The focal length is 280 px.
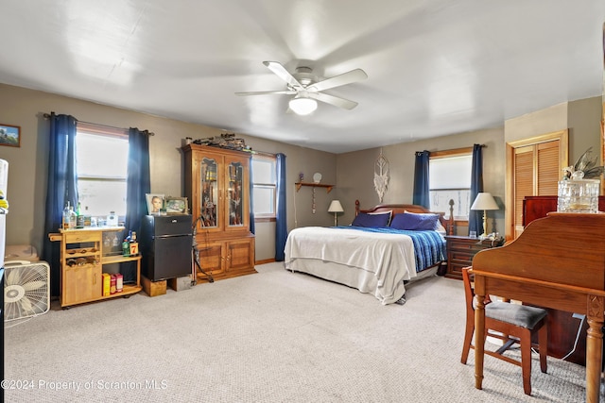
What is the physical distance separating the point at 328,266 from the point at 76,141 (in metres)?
3.73

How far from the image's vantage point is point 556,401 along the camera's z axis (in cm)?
166

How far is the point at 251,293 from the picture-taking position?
12.1 feet

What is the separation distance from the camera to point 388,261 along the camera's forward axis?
3.47 m

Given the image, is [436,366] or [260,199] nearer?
[436,366]

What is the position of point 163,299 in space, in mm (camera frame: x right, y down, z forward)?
(-1712, 1207, 3471)

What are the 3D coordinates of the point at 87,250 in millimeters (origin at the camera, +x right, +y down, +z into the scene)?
(-2521, 576, 3314)

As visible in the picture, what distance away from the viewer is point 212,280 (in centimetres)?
420

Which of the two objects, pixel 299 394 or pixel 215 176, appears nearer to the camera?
pixel 299 394

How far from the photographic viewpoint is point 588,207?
1.50 m

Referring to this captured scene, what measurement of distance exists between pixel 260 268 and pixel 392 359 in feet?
10.9

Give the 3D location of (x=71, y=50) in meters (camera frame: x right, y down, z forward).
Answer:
(-1.95, -1.27, 2.38)

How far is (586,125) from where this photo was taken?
3404 mm

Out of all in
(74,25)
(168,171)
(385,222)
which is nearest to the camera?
(74,25)

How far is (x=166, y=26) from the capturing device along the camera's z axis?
2070mm

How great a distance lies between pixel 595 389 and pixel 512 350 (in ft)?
3.03

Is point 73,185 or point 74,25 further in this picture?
point 73,185

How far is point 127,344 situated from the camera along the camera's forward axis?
2338 millimetres

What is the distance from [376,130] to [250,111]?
2257 millimetres

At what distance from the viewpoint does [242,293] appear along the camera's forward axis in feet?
12.0

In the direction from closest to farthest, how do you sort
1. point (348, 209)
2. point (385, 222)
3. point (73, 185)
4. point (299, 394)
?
point (299, 394) < point (73, 185) < point (385, 222) < point (348, 209)

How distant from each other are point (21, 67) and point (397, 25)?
11.2 feet

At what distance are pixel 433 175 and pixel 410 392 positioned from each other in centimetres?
451
